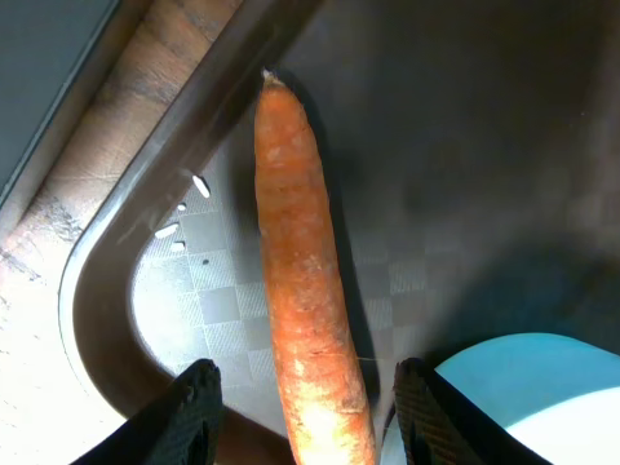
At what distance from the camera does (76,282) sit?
0.11 m

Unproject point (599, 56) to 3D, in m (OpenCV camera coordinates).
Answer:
(0.088, -0.053, 0.127)

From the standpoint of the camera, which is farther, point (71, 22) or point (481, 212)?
point (481, 212)

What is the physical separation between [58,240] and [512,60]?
145 mm

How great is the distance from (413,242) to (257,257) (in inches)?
2.00

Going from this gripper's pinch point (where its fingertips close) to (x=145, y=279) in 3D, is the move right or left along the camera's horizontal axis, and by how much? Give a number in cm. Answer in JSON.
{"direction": "left", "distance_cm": 4.8}

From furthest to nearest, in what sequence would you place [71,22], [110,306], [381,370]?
[381,370] > [110,306] > [71,22]

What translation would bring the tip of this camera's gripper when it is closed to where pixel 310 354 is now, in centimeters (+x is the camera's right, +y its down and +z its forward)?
(0.2, 0.0, 2.2)

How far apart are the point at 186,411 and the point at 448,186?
0.329 ft

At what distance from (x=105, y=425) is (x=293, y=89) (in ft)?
0.43

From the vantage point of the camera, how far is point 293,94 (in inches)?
4.66

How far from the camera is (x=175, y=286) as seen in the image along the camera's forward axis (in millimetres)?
130

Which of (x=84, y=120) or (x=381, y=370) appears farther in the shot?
(x=381, y=370)

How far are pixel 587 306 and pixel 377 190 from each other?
0.310ft

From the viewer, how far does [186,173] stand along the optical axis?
119 mm

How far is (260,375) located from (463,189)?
92 millimetres

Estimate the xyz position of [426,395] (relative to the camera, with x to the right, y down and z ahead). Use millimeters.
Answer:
(21, 29, 74)

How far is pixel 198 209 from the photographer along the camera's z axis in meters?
0.12

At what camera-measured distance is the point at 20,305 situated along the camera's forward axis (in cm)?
12.8

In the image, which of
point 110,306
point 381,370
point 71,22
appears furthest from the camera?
point 381,370

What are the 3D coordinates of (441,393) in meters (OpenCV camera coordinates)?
(0.023, 0.028, 0.074)

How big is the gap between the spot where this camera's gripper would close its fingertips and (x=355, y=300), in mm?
50

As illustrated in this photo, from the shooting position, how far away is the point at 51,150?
0.11 metres

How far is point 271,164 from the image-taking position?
0.11 m

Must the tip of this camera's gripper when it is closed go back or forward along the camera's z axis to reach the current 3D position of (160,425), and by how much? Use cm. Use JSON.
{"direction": "back", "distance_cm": 3.2}

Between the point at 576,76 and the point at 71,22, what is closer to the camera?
the point at 71,22

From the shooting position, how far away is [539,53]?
0.12 metres
